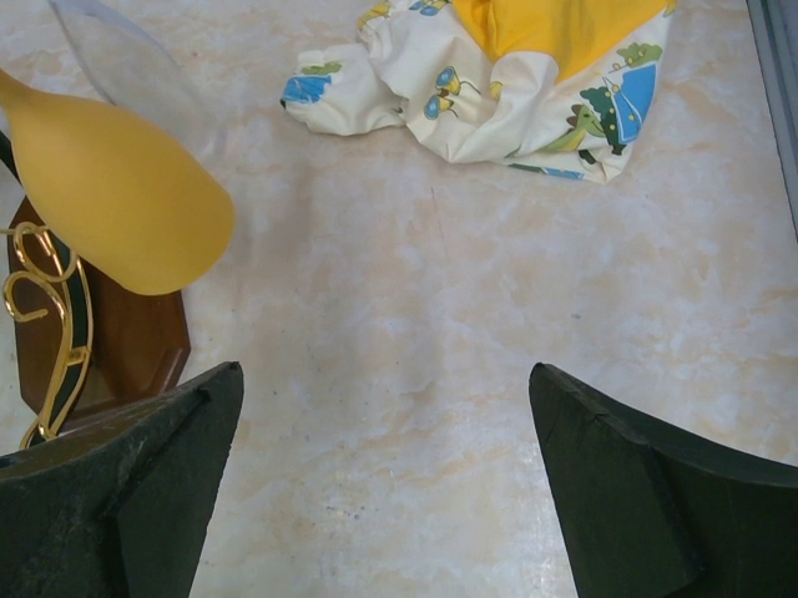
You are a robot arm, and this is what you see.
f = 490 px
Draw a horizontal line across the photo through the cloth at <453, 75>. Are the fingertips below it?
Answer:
Yes.
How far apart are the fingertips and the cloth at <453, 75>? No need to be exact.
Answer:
30 centimeters, roughly.
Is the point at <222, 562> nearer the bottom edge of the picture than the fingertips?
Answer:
Yes.
